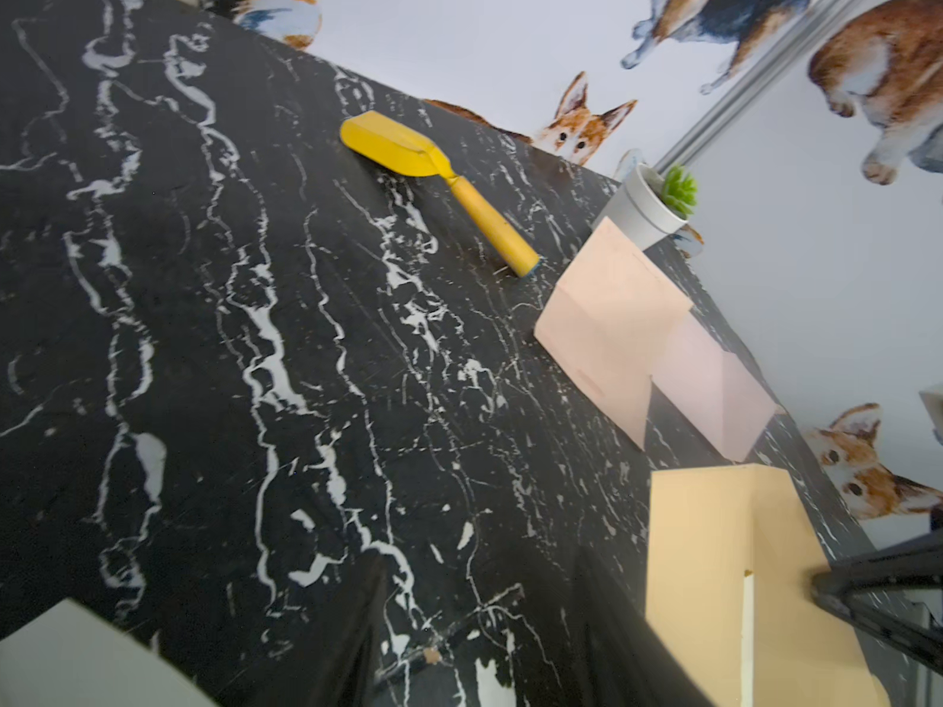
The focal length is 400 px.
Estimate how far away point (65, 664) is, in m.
0.119
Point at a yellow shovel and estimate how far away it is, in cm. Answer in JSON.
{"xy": [384, 140], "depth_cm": 32.6}
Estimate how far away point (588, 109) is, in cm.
59.0
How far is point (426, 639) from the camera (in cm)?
18.2
